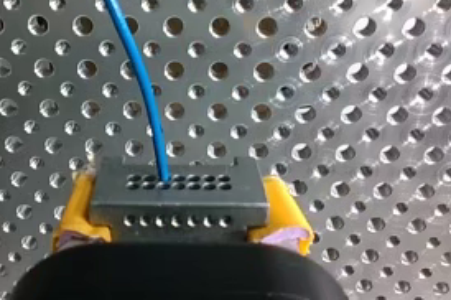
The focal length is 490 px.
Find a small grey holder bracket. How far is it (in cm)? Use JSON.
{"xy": [203, 206], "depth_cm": 11.2}
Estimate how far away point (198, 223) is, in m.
0.11
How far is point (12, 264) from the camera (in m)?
0.28
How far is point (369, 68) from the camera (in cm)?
21.6
